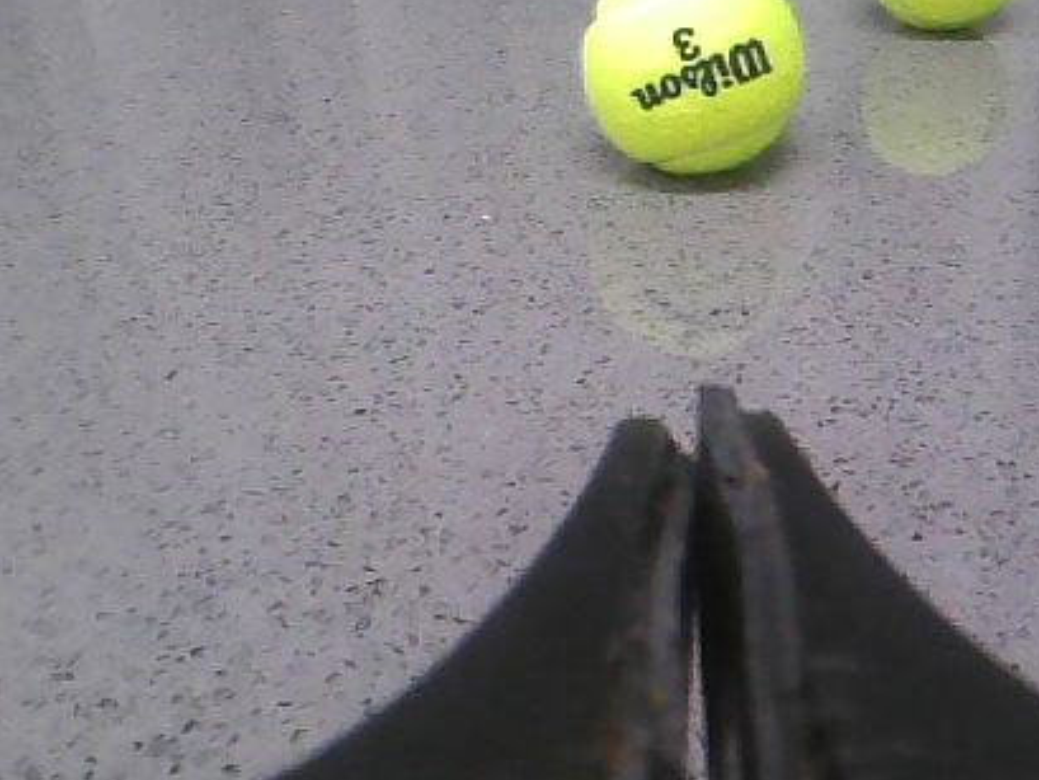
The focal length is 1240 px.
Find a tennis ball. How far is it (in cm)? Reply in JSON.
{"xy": [692, 49], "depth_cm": 36.0}
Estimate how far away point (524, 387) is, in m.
0.283
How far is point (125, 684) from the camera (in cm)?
20.5
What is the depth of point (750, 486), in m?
0.099
